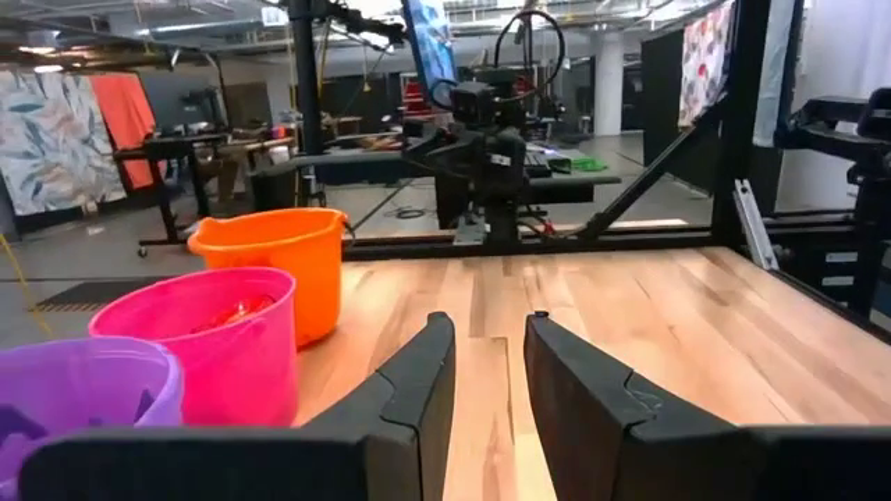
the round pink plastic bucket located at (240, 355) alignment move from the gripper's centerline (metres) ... 0.16 to the left, 0.12 down
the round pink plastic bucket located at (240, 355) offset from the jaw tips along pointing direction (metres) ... 0.17
